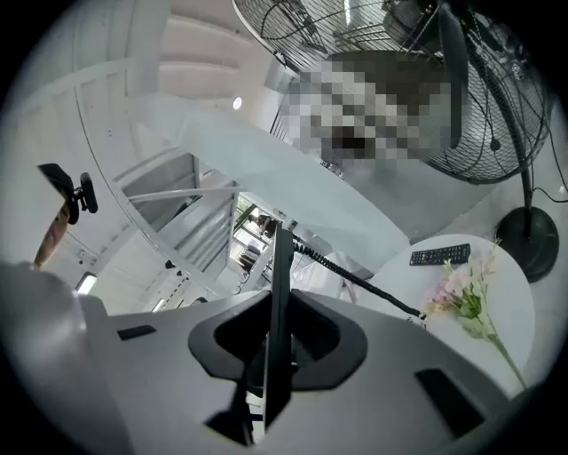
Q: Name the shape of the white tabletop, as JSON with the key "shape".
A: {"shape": "round"}
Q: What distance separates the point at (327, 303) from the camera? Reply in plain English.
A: The distance from the camera to the point at (327, 303) is 3.1 inches.
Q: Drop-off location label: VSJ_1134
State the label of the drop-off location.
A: VSJ_1134
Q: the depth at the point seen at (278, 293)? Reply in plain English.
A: From the lens, the point seen at (278, 293) is about 3.8 inches away.
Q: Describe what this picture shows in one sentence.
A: A wide-angle view from a gripper shows a bright white room with a round table holding a remote control and flowers, near a large black fan and a pixelated area.
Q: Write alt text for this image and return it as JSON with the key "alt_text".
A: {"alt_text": "Fisheye view past a black gripper of a white room with a small table, pink flowers, a dark remote and a caged black fan"}
